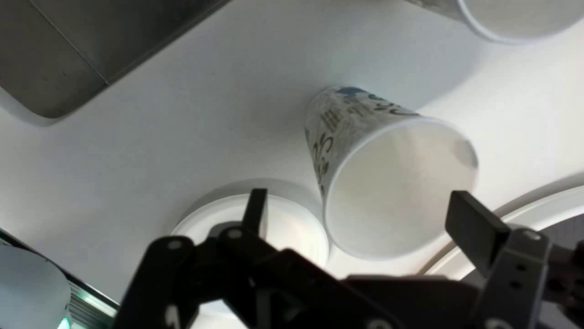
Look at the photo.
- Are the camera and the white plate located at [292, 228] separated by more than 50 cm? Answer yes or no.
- No.
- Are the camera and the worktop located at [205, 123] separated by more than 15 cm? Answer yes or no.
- Yes.
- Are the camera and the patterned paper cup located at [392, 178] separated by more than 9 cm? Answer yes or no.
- Yes.
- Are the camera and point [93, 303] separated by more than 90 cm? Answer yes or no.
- No.
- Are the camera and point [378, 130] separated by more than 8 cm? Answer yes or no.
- Yes.
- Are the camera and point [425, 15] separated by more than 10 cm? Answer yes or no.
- Yes.
